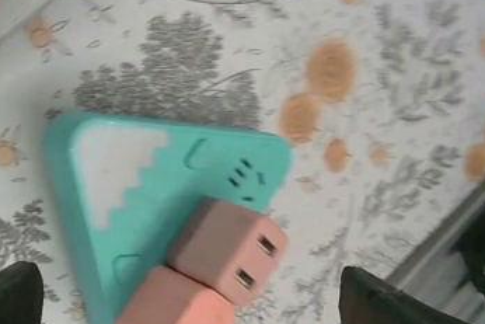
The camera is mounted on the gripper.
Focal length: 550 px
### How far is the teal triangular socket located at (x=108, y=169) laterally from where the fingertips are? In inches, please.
Looks like 1.4 in to the left.

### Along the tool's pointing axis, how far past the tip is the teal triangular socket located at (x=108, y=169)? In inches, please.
Around 3.5 in forward.

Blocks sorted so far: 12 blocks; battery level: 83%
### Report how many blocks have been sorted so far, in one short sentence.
So far, 12 blocks have been sorted.

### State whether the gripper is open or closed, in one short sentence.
The gripper is open.

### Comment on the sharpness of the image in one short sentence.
The image is rather soft and blurry.

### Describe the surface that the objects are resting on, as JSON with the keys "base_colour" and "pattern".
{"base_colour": "white", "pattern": "grey and orange floral print"}

